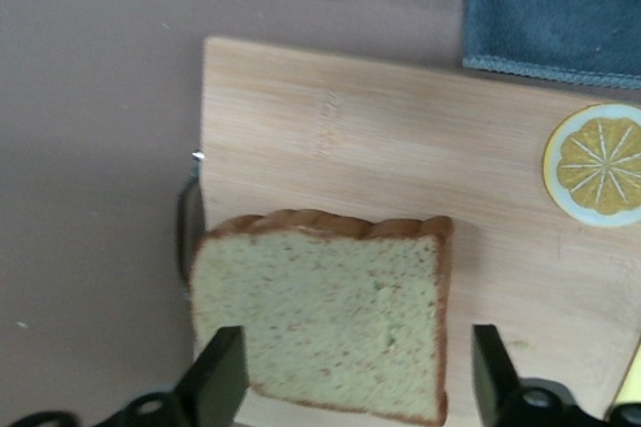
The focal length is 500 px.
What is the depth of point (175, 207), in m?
0.300
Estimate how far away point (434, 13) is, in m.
0.242
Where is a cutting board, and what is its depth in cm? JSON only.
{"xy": [309, 130], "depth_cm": 25.7}
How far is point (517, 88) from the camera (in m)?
0.232
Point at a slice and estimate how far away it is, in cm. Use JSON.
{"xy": [335, 296], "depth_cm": 26.1}
